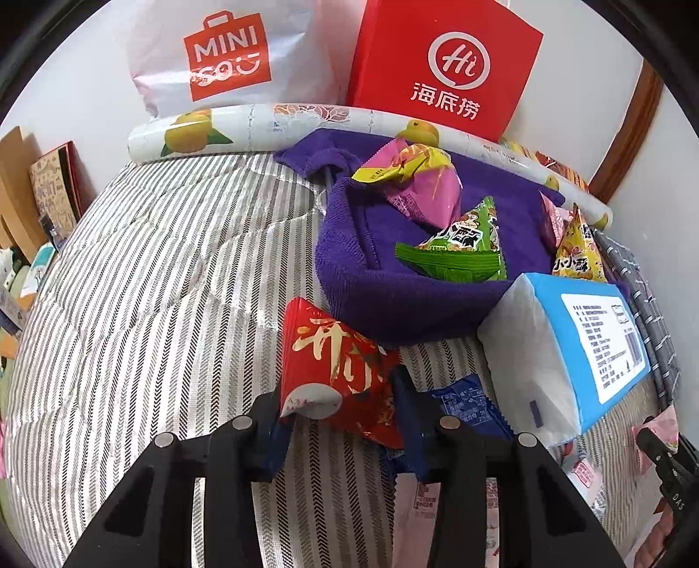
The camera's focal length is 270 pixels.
(1) Depth comparison between the pink-and-yellow bag @ 419,184 and the blue packet @ 462,402: which is farther?
A: the pink-and-yellow bag B: the blue packet
Solution: A: the pink-and-yellow bag
(2) Depth comparison between the green triangular packet @ 462,254 and the fruit-print roll @ 245,131: which is farther?
A: the fruit-print roll B: the green triangular packet
Solution: A: the fruit-print roll
(3) Depth comparison between the purple towel nest @ 384,302 and the spot at 498,174: which is farther?
A: the spot at 498,174 B: the purple towel nest @ 384,302
Solution: A: the spot at 498,174
